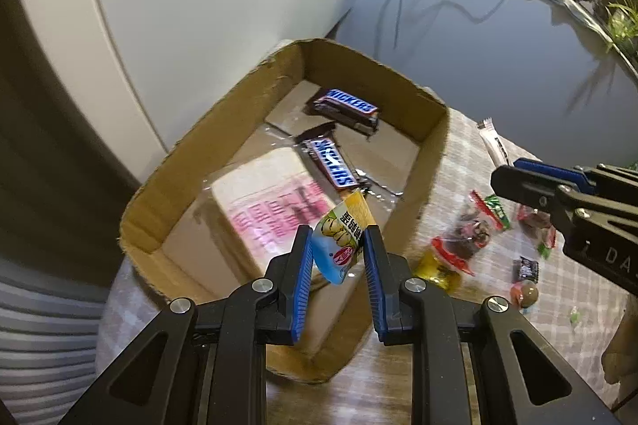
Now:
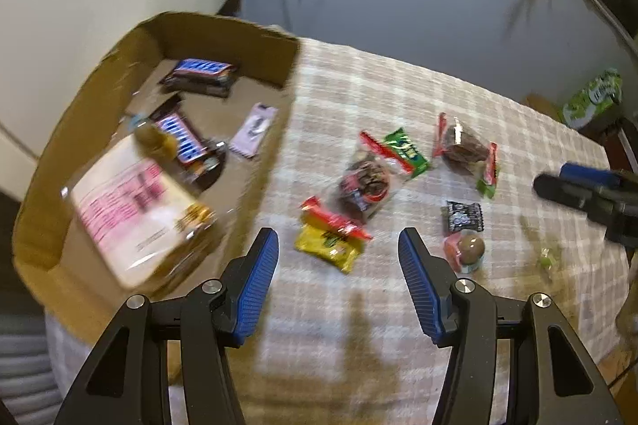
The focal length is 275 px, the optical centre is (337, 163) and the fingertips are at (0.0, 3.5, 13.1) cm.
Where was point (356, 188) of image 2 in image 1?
[470, 236]
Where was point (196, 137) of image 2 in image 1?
[348, 167]
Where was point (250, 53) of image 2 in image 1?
[396, 104]
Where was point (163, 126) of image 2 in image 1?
[319, 148]
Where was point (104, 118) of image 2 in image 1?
[246, 121]
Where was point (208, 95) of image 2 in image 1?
[353, 129]
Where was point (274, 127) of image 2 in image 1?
[419, 177]
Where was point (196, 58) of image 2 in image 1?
[343, 91]
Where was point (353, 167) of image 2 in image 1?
[463, 218]
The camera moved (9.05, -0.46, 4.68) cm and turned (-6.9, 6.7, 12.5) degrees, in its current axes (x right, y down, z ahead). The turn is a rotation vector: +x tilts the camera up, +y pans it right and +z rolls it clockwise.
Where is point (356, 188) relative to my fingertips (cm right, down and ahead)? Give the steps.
Match in image 1: (470, 236)
Lens distortion: too large to triangulate
Depth ≈ 19.4 cm
Right of the camera = (x - centre x) × depth / focal length = (356 - 337) × 19.4 / 275 = 1.3 cm
Down from the camera = (y - centre y) × depth / focal length = (188 - 163) × 19.4 / 275 = 1.8 cm
From the fingertips = (right, down, depth) - fingertips = (1.3, 1.8, 19.4) - (0.0, 3.5, 13.1) = (1.3, -1.7, 6.3) cm
Would the fingertips close on that exact spot? no
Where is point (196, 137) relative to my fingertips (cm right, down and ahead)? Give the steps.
Match in image 1: (348, 167)
Lens distortion: too large to triangulate
Depth ≈ 19.2 cm
Right of the camera ≈ -10.9 cm
Down from the camera ≈ -2.0 cm
From the fingertips = (right, down, depth) - fingertips = (-10.9, -2.0, 19.2) - (0.0, 3.5, 13.1) = (-10.9, -5.5, 6.1) cm
Would the fingertips close on that exact spot? no
